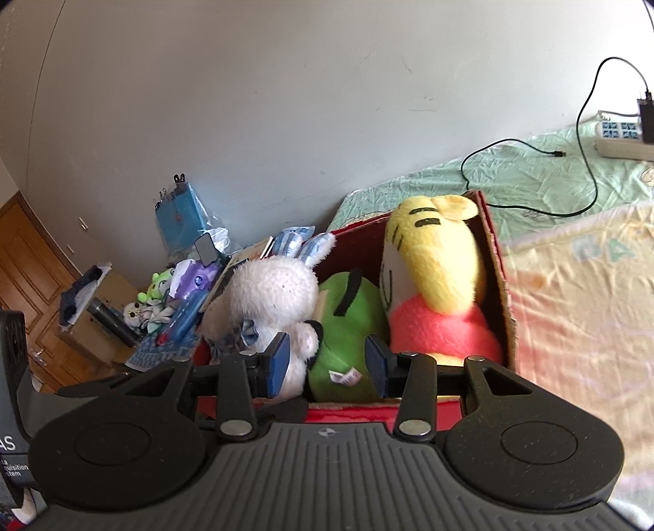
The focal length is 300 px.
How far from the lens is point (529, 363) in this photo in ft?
0.735

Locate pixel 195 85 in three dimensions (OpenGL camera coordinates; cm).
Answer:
(-33.8, 45.7, -62.5)

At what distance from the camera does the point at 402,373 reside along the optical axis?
0.095m

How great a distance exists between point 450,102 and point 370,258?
420 mm

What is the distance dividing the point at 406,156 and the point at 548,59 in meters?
0.395

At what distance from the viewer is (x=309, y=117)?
24.68 inches

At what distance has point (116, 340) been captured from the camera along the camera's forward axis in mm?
914

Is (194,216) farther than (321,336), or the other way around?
(194,216)

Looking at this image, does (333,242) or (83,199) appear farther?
(83,199)

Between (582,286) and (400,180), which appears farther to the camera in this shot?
(400,180)

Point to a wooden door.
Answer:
[29,282]

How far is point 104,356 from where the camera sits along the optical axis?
90.9 cm

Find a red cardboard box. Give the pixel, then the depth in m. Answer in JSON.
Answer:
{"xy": [497, 262], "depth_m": 0.174}

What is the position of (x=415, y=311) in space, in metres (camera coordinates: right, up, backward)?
(0.053, -0.029, -0.183)

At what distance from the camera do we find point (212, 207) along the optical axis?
2.960ft

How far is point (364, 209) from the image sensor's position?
62.9cm

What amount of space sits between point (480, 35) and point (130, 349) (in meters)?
1.252

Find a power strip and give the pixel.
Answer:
(621, 139)

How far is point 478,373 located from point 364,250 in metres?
0.245

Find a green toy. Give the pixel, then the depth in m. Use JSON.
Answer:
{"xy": [348, 315], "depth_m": 0.228}

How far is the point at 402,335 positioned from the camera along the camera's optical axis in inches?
7.36
